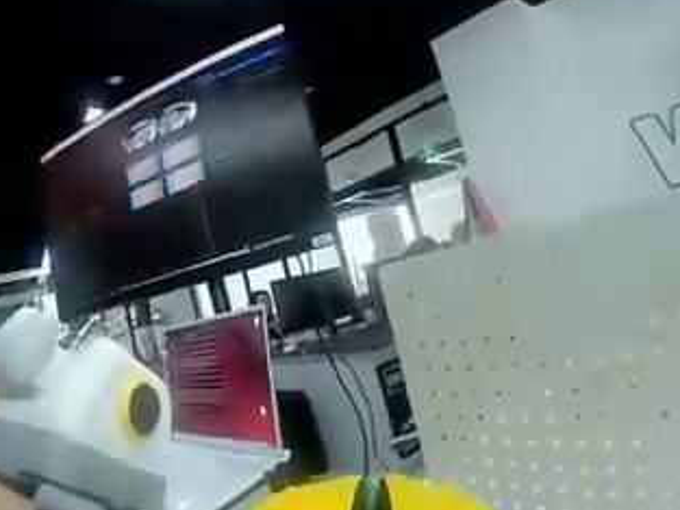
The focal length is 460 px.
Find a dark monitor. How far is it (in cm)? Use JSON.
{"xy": [309, 302], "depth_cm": 322.0}
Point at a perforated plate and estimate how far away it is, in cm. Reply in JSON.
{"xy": [668, 428], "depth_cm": 28.7}
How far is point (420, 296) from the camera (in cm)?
45.1
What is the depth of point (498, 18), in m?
2.663
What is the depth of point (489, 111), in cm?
282.6
